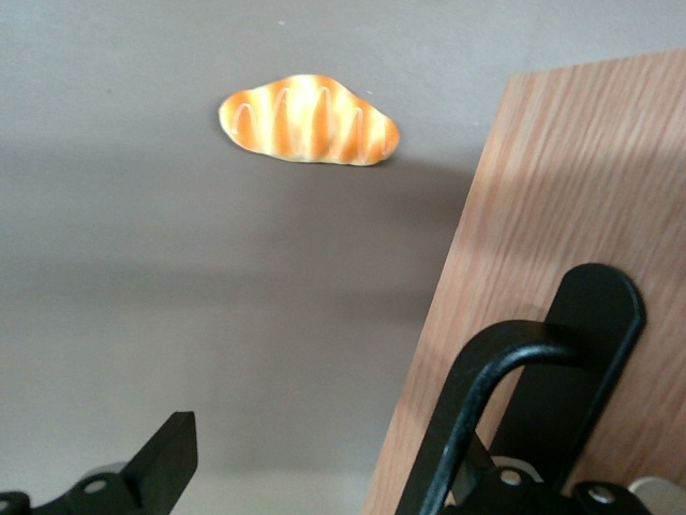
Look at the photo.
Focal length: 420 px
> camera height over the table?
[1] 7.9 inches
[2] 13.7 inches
[2] 13.7 inches
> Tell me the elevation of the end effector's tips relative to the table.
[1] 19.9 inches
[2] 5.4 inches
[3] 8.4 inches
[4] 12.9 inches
[3] 8.4 inches
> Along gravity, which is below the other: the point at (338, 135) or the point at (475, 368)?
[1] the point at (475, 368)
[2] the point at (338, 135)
[2] the point at (338, 135)
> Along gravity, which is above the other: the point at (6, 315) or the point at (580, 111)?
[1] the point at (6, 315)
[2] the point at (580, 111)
[2] the point at (580, 111)
